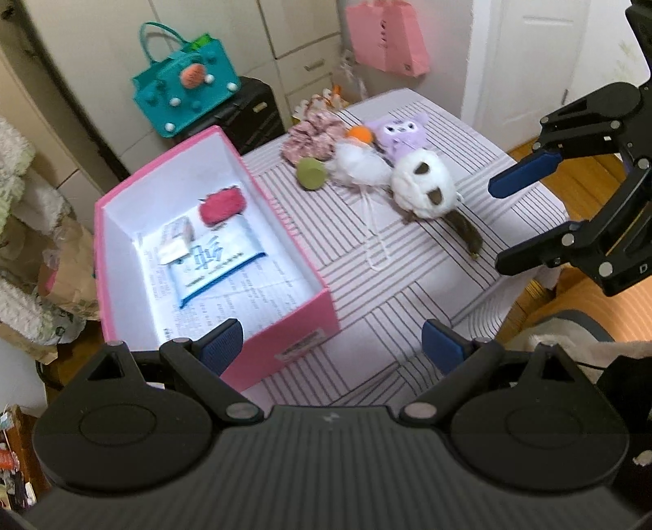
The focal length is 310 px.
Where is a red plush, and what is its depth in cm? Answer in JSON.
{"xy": [222, 206], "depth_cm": 38.0}
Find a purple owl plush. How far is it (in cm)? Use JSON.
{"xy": [401, 130], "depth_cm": 41.1}
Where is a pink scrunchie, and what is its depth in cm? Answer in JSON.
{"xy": [313, 136], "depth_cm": 42.5}
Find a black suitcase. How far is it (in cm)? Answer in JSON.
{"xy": [253, 114], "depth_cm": 88.9}
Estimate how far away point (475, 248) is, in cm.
33.1
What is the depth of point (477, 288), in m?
0.311
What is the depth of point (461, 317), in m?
0.297
